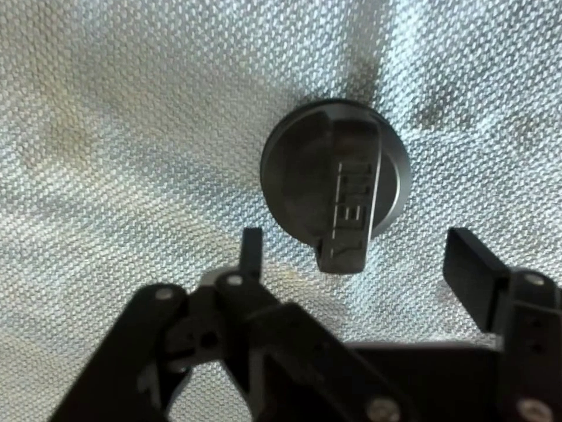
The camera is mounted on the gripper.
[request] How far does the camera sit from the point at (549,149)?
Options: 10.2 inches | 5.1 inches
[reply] 10.2 inches
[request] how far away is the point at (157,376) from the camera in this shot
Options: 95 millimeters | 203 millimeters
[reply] 95 millimeters
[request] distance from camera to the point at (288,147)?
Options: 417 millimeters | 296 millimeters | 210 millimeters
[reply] 210 millimeters
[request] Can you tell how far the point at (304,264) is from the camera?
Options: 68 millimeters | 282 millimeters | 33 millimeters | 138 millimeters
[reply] 282 millimeters
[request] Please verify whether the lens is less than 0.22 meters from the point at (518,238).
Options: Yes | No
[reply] No
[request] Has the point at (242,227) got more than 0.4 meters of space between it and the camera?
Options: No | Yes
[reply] No
